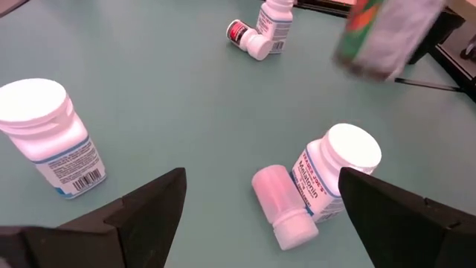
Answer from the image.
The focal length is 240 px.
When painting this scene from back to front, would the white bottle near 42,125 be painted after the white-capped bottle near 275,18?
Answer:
yes
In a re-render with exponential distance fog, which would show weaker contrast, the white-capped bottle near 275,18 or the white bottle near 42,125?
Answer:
the white-capped bottle
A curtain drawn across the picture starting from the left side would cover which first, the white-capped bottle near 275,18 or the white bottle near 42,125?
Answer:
the white bottle
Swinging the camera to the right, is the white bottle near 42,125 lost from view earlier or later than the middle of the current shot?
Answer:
earlier
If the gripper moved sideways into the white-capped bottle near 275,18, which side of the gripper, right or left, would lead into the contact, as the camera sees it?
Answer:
right
